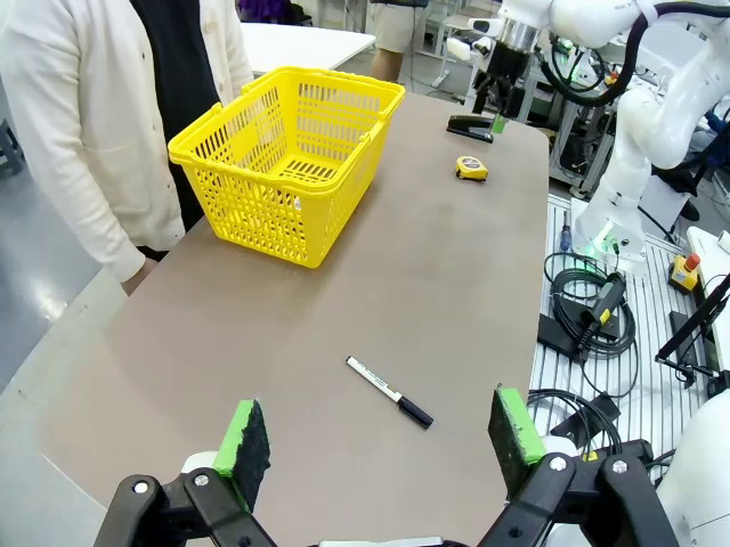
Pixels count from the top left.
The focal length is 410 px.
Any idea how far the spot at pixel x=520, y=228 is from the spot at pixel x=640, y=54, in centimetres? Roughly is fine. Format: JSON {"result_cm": 197}
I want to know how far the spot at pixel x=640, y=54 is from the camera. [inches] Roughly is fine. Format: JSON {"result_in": 67}
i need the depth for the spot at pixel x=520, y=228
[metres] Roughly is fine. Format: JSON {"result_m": 0.74}
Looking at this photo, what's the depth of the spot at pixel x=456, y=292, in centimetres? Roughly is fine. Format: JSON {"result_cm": 63}
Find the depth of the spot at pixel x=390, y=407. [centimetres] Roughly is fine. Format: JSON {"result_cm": 50}
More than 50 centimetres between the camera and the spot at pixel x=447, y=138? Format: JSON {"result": true}
